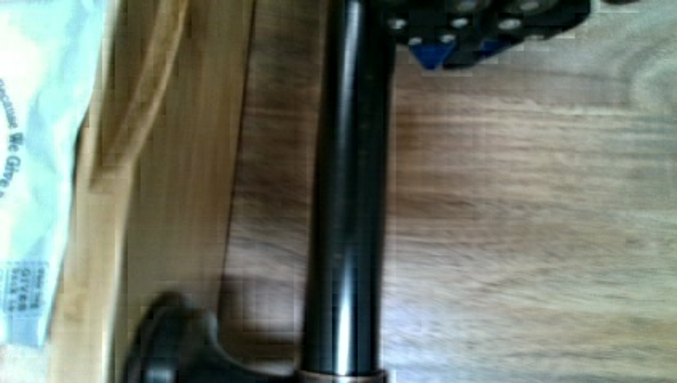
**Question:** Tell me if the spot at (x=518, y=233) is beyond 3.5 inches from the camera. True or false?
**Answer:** true

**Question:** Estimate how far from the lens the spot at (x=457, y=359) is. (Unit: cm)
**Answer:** about 19.1 centimetres

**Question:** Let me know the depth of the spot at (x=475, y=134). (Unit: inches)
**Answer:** about 8.2 inches

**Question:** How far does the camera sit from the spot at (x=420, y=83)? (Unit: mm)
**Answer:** about 213 millimetres

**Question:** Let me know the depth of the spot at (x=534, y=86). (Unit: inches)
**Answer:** about 8.3 inches

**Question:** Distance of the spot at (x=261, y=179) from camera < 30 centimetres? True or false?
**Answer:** true

